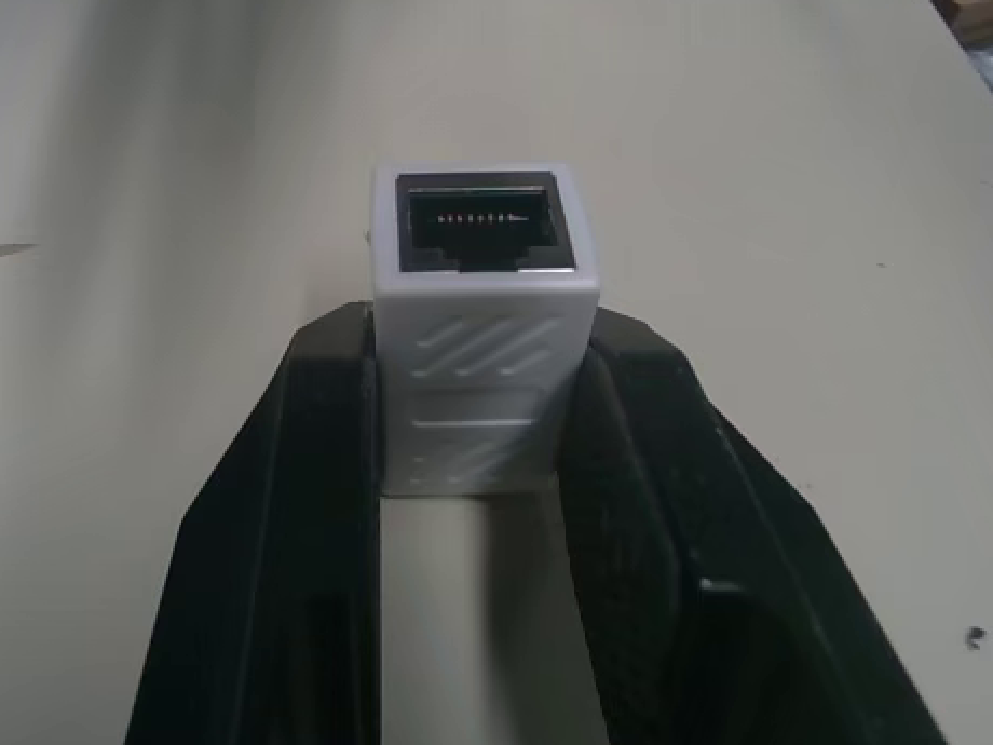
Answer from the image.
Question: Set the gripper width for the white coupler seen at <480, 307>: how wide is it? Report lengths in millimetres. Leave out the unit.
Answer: 20

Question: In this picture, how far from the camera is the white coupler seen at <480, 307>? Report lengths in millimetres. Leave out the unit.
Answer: 77

